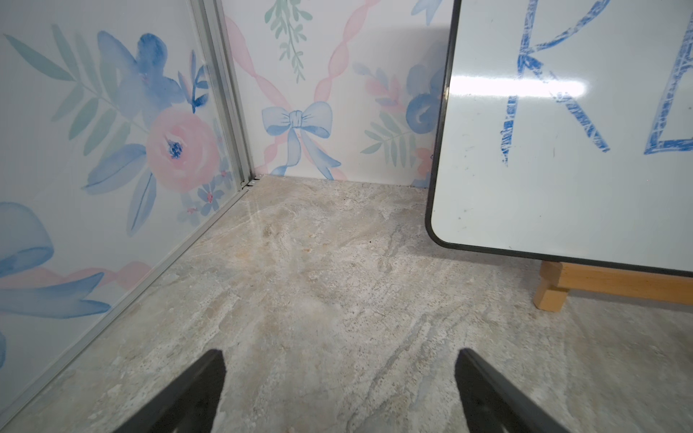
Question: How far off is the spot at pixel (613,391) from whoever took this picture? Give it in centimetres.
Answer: 18.3 centimetres

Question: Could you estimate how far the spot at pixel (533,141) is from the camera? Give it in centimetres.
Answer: 21.1 centimetres

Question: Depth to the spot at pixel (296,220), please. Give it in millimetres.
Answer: 370 millimetres

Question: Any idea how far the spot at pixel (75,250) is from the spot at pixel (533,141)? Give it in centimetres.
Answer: 46.3 centimetres

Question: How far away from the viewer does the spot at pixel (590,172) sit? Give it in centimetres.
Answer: 20.8 centimetres

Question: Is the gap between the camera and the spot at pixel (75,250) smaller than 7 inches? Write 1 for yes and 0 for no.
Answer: 0

